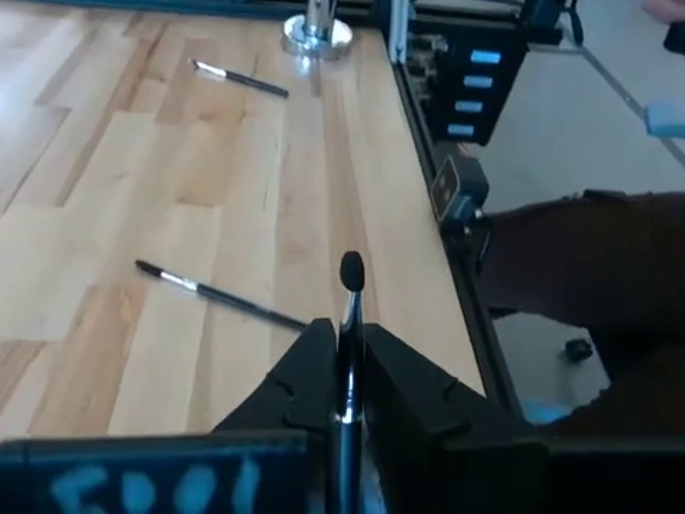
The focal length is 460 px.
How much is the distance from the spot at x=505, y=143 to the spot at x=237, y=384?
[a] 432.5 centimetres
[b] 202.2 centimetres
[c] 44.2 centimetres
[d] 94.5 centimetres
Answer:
[b]
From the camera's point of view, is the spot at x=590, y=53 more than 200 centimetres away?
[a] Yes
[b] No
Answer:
[a]
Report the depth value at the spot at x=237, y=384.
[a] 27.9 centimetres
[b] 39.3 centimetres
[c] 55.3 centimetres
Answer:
[a]
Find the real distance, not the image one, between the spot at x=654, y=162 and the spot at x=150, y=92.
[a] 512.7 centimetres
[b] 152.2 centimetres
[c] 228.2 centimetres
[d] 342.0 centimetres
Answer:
[c]
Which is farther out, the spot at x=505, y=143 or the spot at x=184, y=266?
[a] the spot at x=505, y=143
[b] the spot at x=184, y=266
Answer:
[a]
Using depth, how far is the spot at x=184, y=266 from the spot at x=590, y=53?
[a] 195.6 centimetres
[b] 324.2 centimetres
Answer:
[b]
